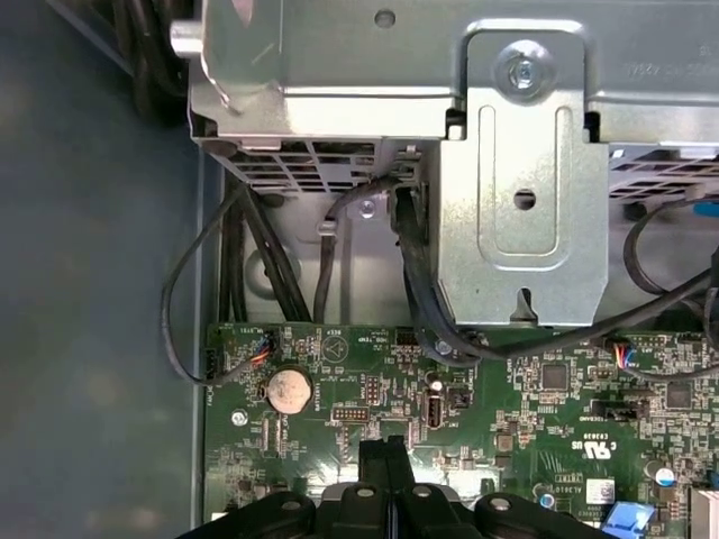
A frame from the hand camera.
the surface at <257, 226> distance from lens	21 cm
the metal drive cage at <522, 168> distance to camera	13 cm
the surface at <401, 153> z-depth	14 cm
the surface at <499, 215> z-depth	13 cm
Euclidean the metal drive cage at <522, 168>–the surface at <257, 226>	13 cm
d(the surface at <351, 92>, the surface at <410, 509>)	11 cm
